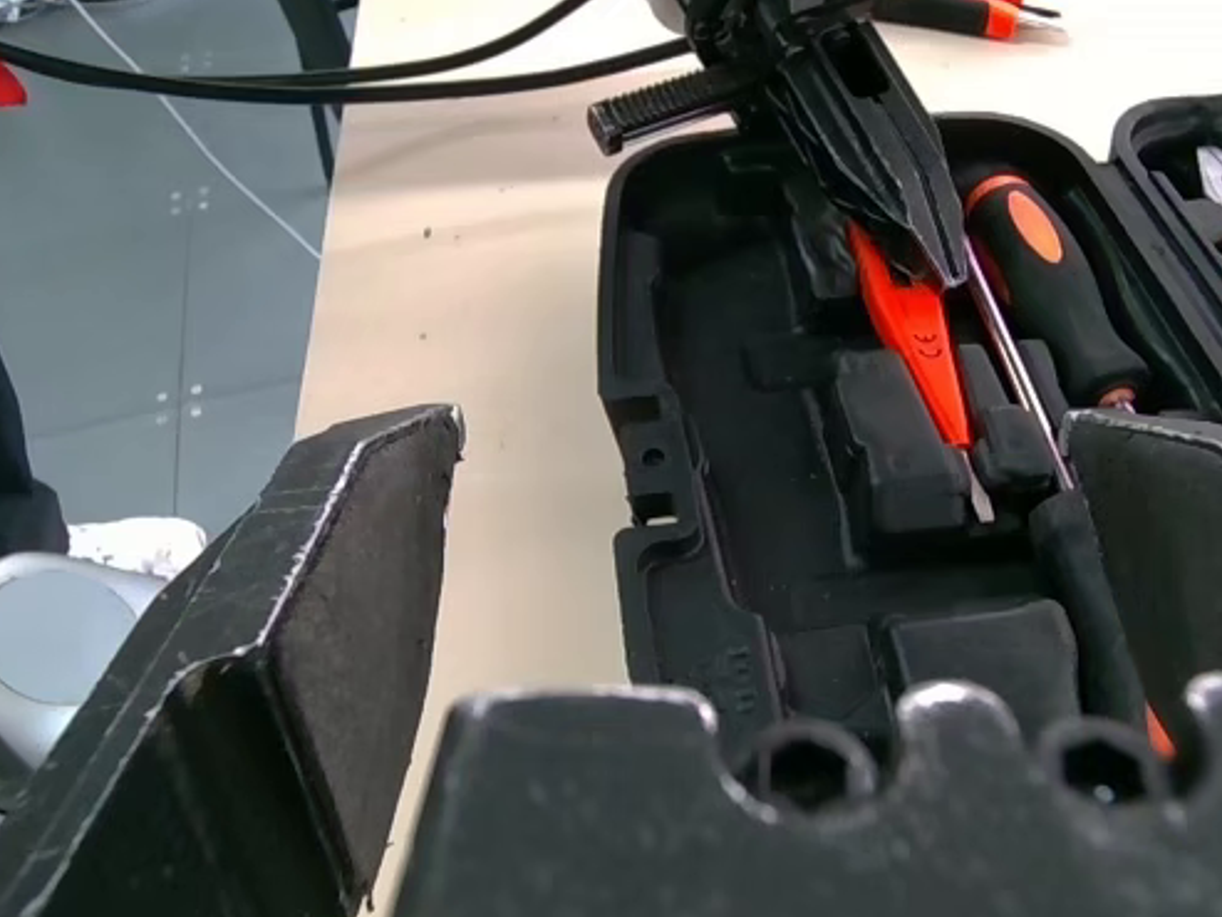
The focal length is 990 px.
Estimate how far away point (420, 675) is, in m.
0.087
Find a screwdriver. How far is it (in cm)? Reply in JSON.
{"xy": [1044, 278], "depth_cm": 25.1}
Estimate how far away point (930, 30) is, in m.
0.392
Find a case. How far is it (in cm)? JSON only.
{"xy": [814, 573], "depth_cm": 21.2}
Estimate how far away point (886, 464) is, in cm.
21.2
